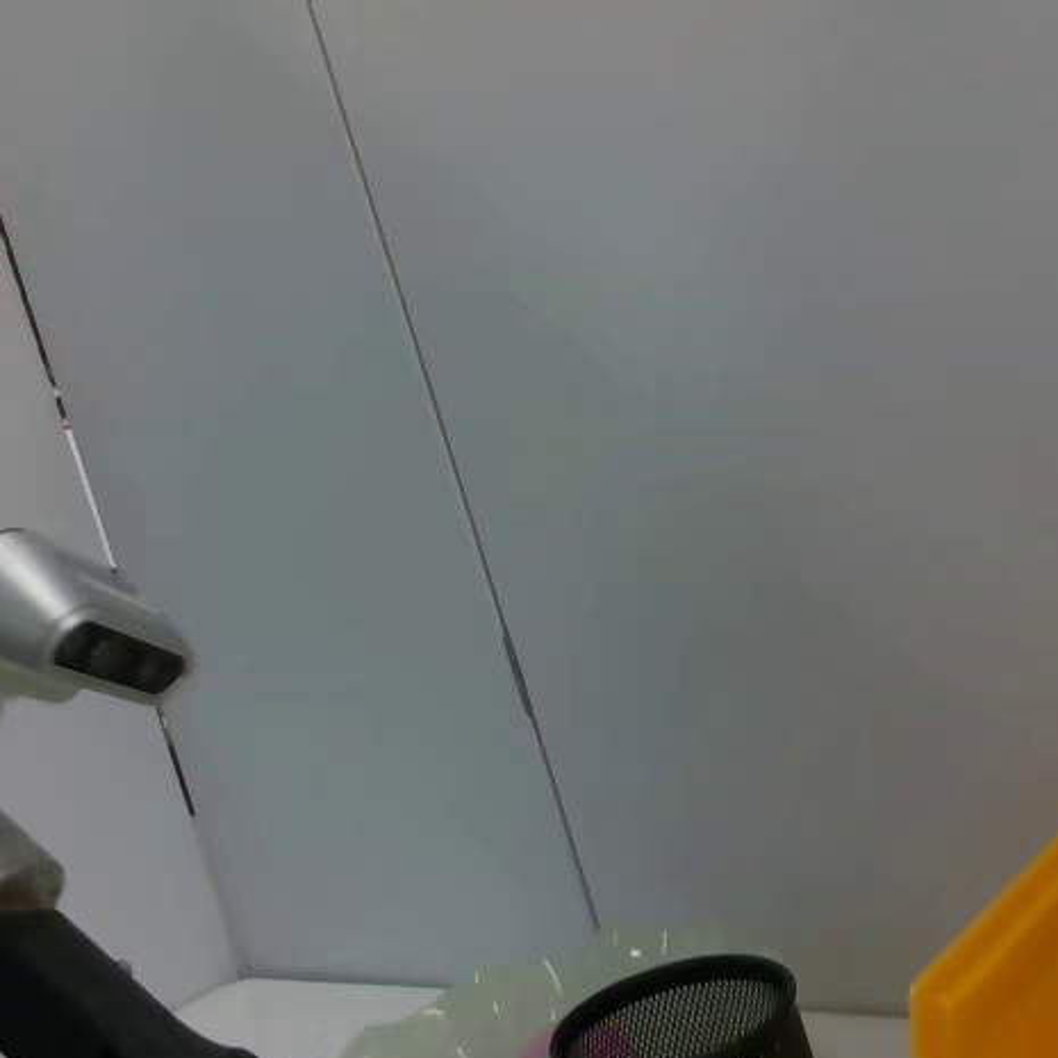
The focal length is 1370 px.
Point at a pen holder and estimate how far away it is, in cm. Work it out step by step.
Pixel: (681, 1036)
Edges: (560, 1022), (802, 1022)
Apparent size = 802 - 560 = 242 px
Physical size: about 8.4 cm
Distance = focal length * physical size / apparent size = 1370 * 8.4 / 242 = 47.6 cm
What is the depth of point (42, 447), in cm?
102.4
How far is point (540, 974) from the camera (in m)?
0.680
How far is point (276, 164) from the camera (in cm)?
79.4
